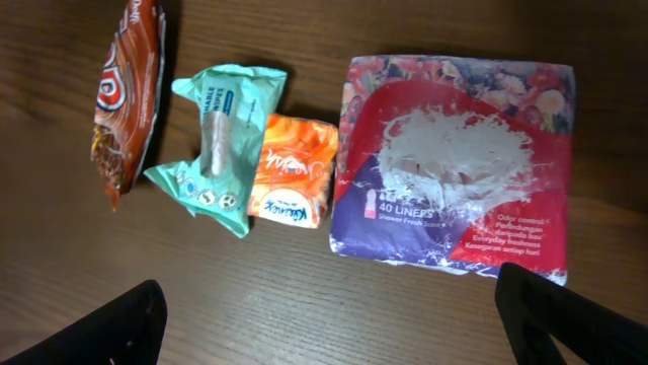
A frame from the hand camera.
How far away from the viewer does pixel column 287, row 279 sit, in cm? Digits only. 25
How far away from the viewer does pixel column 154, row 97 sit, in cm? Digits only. 26
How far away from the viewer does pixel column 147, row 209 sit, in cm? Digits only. 28
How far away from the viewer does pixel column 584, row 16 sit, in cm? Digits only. 22
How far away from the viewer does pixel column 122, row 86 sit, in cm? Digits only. 25
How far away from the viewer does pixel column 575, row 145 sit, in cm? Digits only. 22
